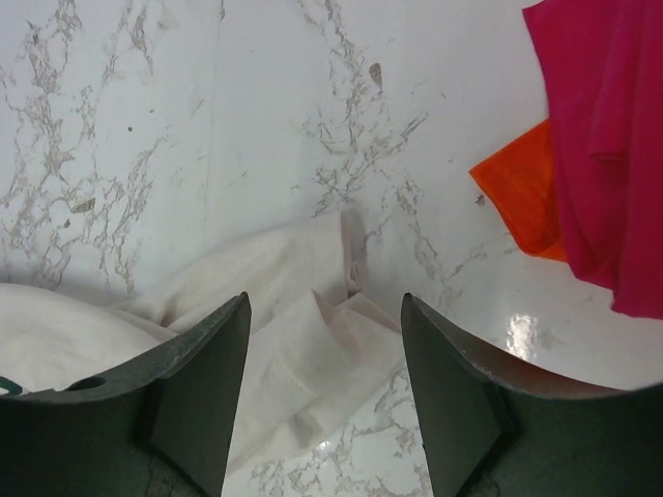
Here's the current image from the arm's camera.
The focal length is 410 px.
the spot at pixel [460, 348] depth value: 9.4 cm
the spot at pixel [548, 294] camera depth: 20.1 cm
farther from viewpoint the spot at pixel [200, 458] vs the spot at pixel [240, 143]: the spot at pixel [240, 143]
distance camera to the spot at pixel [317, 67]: 24.8 cm
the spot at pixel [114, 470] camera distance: 6.1 cm
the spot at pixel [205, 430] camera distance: 9.6 cm
